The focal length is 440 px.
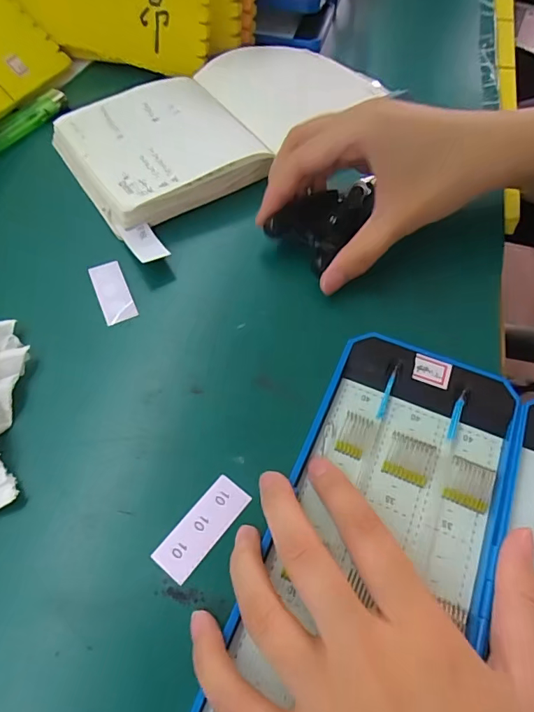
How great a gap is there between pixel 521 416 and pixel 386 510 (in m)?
0.082

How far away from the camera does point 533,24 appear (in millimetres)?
2095

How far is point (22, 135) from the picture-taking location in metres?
0.340

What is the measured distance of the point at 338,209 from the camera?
280 mm

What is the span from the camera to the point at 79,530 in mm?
195

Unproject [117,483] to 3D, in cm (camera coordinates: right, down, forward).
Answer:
(-7.0, 6.0, 20.5)

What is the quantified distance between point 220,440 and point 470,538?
0.120 m

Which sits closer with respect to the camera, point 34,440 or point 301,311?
point 34,440

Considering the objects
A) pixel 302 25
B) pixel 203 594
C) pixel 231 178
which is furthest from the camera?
pixel 302 25

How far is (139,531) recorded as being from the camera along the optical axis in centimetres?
19.5

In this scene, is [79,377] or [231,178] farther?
[231,178]

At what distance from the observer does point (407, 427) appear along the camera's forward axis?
0.215 metres

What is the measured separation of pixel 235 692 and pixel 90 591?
0.076 m

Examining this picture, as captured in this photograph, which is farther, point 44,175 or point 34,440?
point 44,175

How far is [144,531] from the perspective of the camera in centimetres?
19.5

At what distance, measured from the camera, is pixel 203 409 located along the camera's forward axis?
22.7 cm

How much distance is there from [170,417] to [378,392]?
107 mm

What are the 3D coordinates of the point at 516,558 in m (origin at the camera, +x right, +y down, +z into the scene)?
(0.097, 0.079, 0.170)

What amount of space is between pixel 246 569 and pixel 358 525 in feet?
0.148

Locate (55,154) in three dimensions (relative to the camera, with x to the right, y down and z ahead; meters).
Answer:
(-0.160, -0.153, 0.331)

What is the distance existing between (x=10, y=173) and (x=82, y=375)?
0.203m

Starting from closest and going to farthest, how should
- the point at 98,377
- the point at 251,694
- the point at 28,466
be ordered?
the point at 251,694, the point at 28,466, the point at 98,377

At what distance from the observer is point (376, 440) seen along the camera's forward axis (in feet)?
0.693
